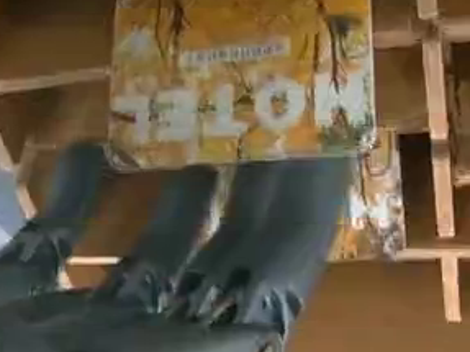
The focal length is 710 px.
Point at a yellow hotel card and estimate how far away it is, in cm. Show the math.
Pixel: (244, 59)
Endpoints: (112, 58), (370, 39)
Size in the image = √((370 − 112)² + (58 − 39)²) = 259 px
Real size ≈ 5.3 cm
Depth = focal length × real size ÷ size in the image = 710 × 5.3 ÷ 259 = 14.5 cm
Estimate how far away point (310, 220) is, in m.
0.13
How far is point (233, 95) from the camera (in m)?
0.14
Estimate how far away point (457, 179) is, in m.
0.15
